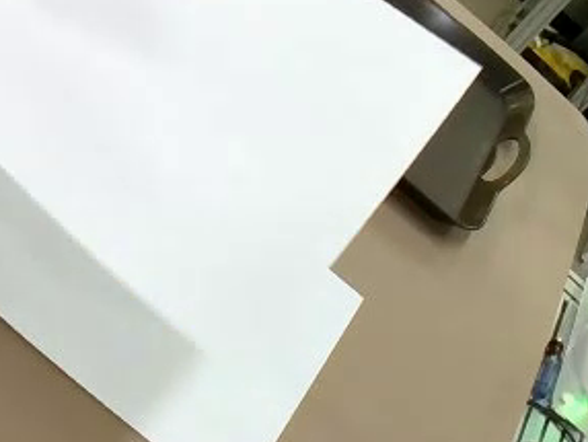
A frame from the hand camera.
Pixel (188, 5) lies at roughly 360 mm from the camera.
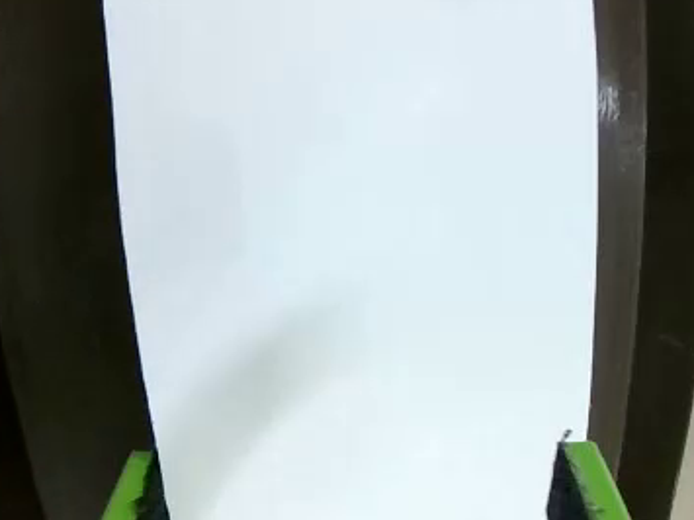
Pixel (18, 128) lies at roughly 166 mm from the camera.
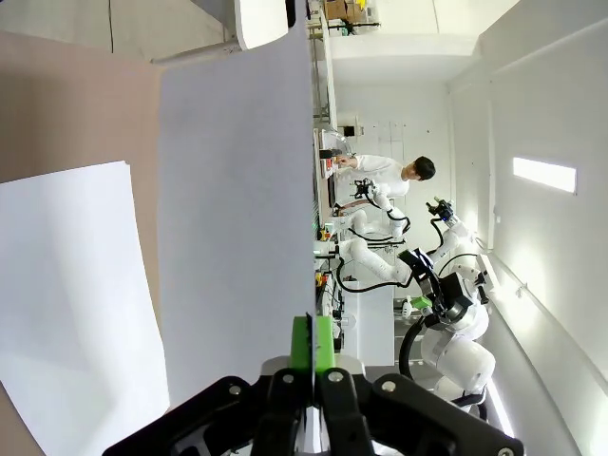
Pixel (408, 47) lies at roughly 3664 mm from the camera.
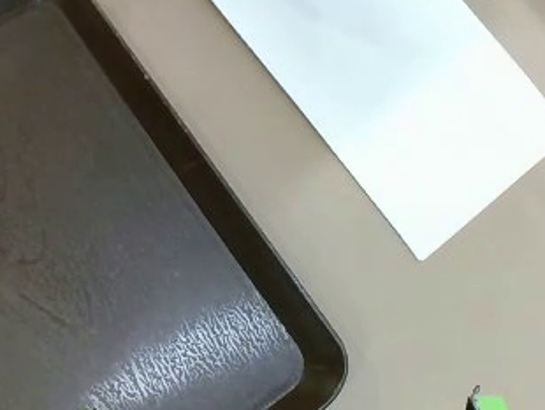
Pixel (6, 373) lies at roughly 370 mm from the camera.
